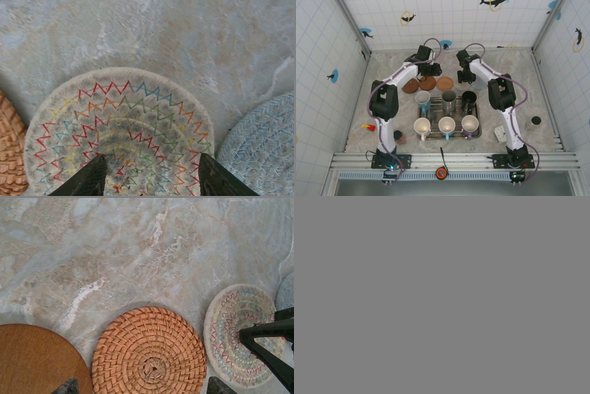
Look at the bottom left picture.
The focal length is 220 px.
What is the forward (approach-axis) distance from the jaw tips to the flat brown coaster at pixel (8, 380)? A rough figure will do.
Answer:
Estimated 2 inches.
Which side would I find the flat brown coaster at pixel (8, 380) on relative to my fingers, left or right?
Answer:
Pretty sure it's left.
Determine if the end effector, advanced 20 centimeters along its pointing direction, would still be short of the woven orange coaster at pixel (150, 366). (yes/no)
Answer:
No
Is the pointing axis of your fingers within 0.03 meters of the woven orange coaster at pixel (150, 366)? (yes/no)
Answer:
No
